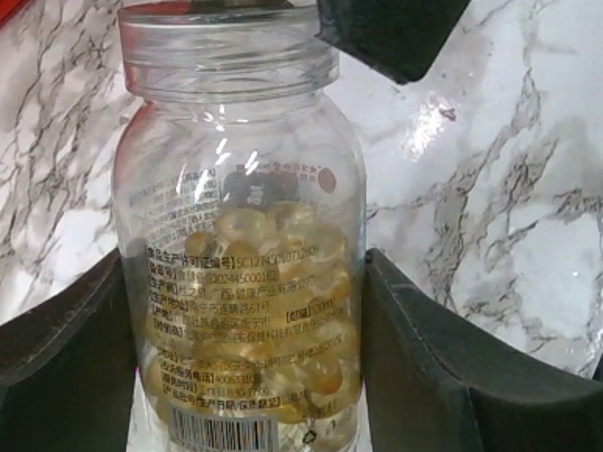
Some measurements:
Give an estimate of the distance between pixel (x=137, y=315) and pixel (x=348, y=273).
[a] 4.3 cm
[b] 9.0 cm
a
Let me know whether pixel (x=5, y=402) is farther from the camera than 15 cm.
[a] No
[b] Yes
a
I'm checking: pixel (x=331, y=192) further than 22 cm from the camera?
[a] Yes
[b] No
b
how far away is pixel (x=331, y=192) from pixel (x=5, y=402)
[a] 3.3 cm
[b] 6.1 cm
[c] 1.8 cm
b
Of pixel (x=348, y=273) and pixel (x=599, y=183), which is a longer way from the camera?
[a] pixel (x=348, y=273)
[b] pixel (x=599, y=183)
b
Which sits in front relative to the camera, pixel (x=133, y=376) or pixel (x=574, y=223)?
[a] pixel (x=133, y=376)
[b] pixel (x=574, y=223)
a
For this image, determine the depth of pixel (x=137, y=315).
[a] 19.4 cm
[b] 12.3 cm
b
